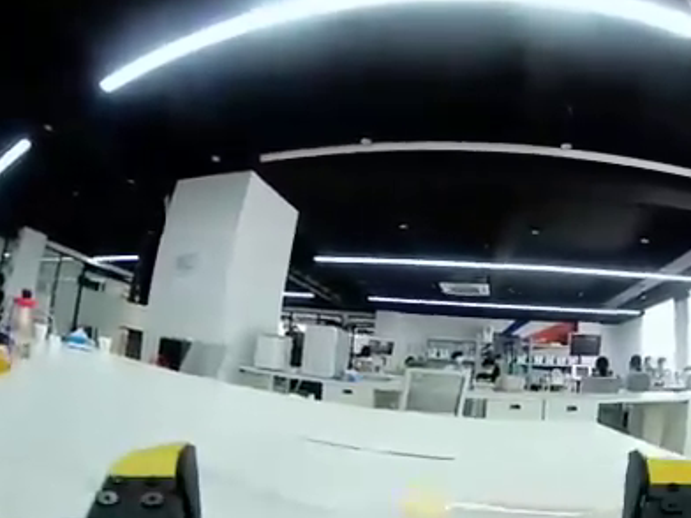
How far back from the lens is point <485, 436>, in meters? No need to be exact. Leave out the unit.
0.78
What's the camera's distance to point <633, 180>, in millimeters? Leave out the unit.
2553
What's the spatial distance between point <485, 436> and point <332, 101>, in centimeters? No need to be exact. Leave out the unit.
252
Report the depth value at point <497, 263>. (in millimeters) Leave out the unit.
4818
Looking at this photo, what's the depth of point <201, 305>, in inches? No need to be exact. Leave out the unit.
125
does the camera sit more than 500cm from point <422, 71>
nope
